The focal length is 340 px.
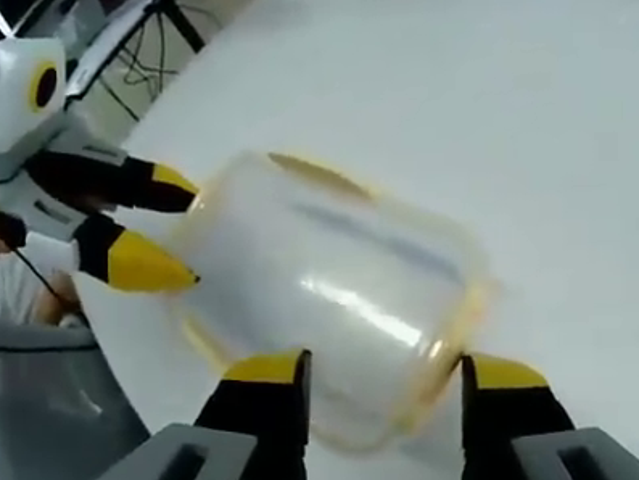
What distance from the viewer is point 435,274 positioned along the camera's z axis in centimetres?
19.6

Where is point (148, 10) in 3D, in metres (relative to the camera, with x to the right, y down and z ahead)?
(-0.335, -0.395, 0.461)

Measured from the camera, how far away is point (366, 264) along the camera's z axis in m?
0.219

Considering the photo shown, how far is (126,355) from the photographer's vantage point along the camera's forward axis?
0.296m

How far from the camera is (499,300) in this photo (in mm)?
172

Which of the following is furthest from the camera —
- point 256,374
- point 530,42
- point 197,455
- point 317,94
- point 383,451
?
point 317,94

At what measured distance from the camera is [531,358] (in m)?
0.150

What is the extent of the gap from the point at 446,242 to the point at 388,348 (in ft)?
0.243

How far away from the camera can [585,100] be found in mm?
186

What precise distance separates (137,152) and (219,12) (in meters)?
3.505

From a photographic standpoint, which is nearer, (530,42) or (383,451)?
(383,451)

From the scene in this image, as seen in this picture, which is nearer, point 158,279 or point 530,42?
point 158,279

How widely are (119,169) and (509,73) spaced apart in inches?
12.06

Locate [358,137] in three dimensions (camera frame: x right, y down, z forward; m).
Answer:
(0.031, -0.083, 0.269)

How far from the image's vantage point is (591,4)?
0.703 feet

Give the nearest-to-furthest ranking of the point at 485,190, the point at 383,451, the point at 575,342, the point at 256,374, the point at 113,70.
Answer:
the point at 256,374 < the point at 575,342 < the point at 383,451 < the point at 485,190 < the point at 113,70

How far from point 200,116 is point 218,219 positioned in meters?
0.191

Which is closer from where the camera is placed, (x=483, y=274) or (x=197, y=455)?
(x=197, y=455)

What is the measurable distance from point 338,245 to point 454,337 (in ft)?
0.326

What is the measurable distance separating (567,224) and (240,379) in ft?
0.633

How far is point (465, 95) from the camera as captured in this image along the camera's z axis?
238 millimetres

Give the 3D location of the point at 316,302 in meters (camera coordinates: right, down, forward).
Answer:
(-0.003, 0.041, 0.225)

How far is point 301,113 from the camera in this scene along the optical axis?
1.033 ft
